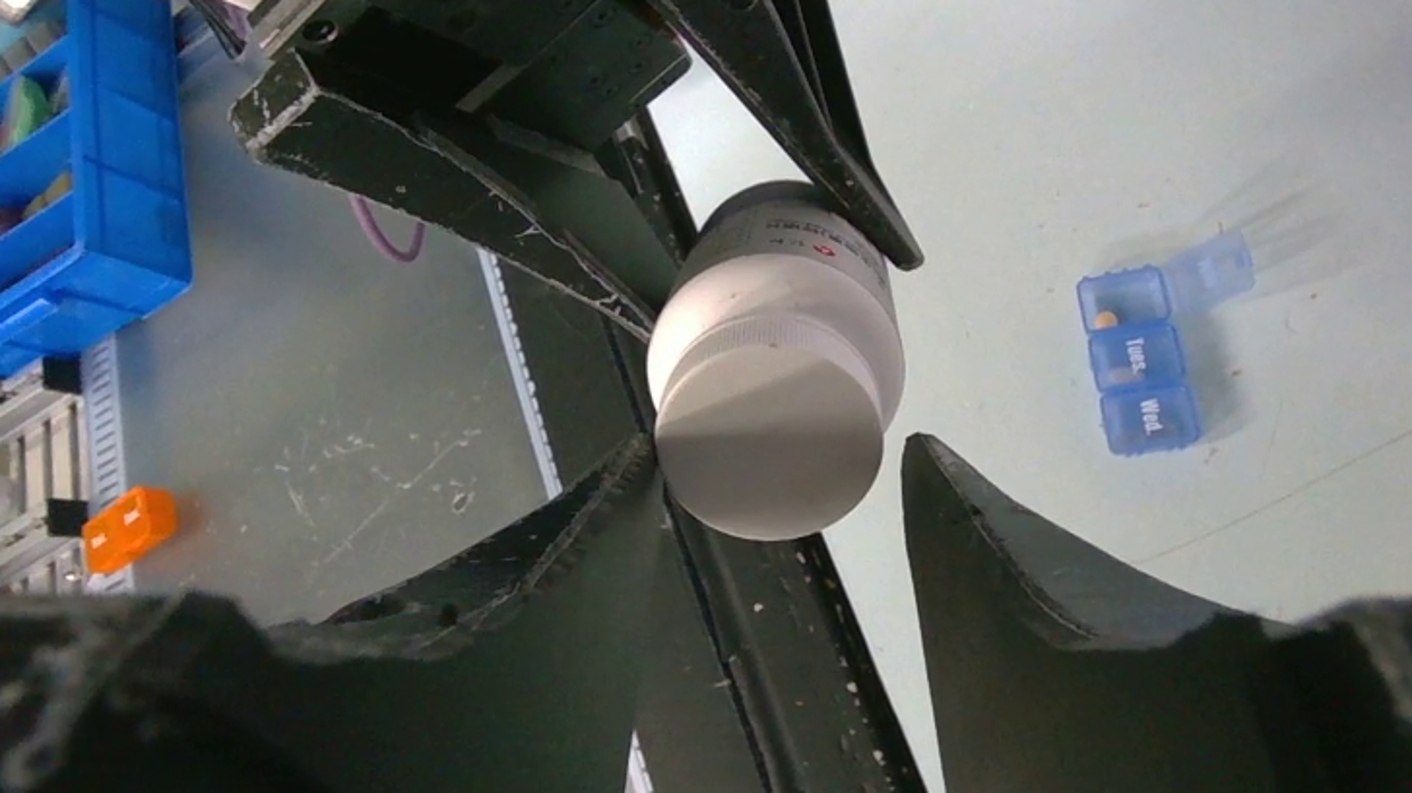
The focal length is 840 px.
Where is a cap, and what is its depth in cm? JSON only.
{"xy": [769, 444], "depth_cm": 13.9}
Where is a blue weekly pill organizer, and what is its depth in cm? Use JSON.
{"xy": [1145, 357], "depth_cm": 37.7}
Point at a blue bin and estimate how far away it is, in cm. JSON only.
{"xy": [76, 173], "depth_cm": 59.3}
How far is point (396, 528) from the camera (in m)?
0.515
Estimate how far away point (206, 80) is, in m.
0.707
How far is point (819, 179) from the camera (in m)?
0.181
